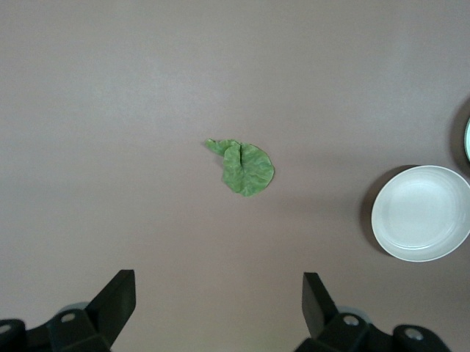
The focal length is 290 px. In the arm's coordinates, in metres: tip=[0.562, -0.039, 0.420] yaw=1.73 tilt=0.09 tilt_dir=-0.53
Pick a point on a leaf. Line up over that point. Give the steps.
Leaf: at (248, 169)
Spot straight below the gripper: (243, 177)
Error right in the image ≈ 0.010 m
Error up in the image ≈ 0.018 m
Image right, in the arm's axes = (cos(yaw), sin(yaw)) = (cos(1.73), sin(1.73)) = (-0.159, 0.987)
Image up, in the arm's axes = (-sin(yaw), cos(yaw)) = (-0.987, -0.159)
Move = error right × image right + error up × image up = 0.010 × (-0.159, 0.987) + 0.018 × (-0.987, -0.159) = (-0.019, 0.007) m
New position = tip + move = (0.562, -0.039) + (-0.019, 0.007) = (0.543, -0.032) m
Length of the move = √((-0.019)² + 0.007²) = 0.02025 m
Lined up before the move (within 0.02 m)? 0.02025 ≥ 0.02, so no
